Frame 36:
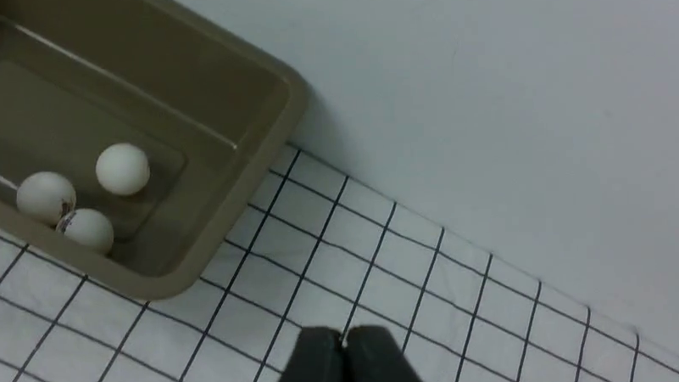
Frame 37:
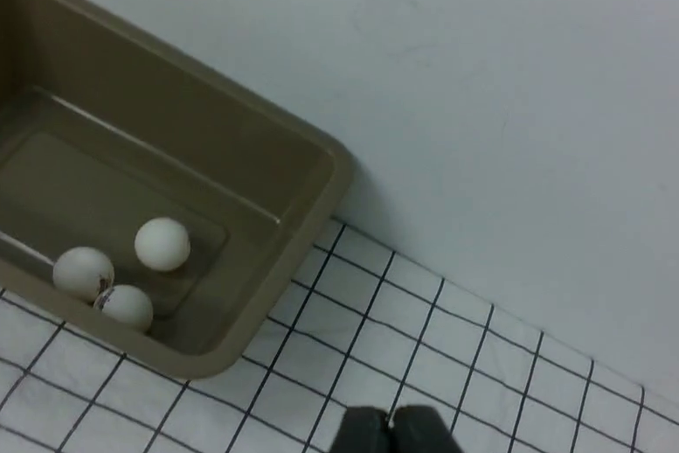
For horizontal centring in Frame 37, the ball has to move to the right.
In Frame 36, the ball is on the left.
